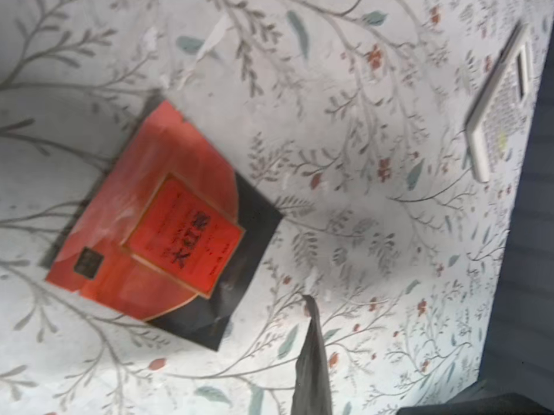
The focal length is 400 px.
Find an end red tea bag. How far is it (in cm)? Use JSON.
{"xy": [168, 238], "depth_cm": 17.6}
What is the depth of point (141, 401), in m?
0.184
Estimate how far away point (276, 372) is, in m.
0.253
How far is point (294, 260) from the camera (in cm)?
24.6
